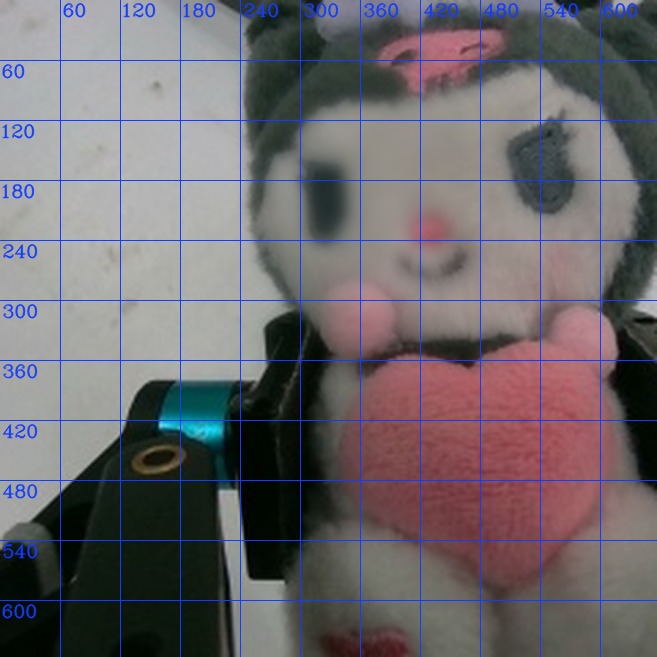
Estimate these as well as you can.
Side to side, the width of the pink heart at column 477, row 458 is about 30 millimetres.
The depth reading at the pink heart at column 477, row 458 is 66 millimetres.
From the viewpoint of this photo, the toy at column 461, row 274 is 78 millimetres away.
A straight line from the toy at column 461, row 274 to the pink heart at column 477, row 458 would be 24 millimetres long.
